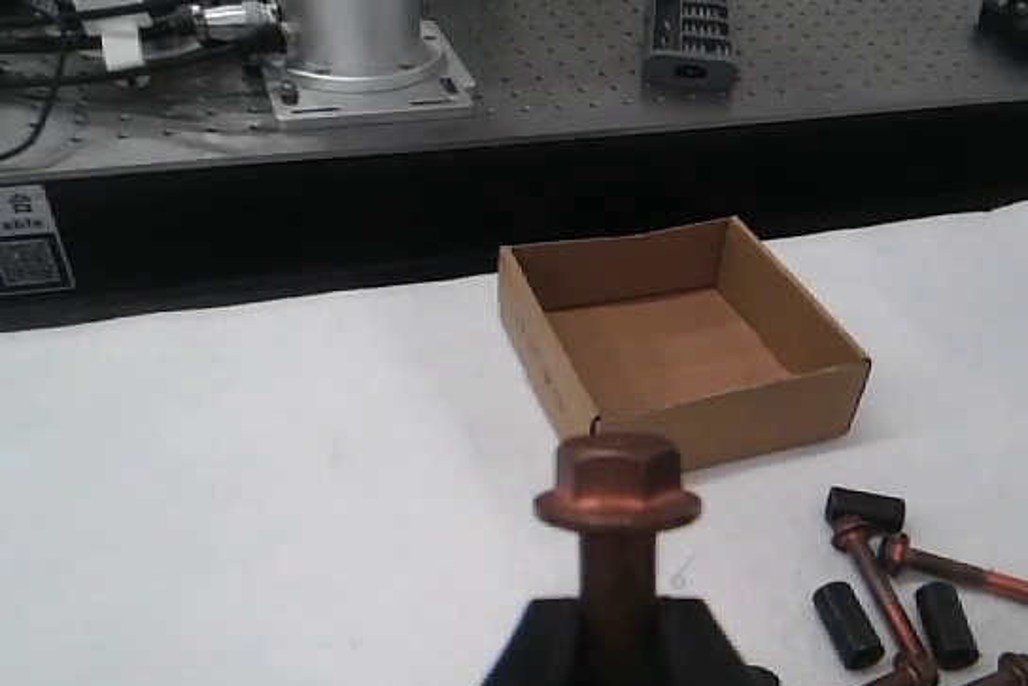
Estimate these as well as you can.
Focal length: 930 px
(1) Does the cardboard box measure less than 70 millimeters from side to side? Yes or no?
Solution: no
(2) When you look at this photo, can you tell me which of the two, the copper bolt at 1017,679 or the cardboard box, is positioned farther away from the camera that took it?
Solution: The cardboard box, it's more distant.
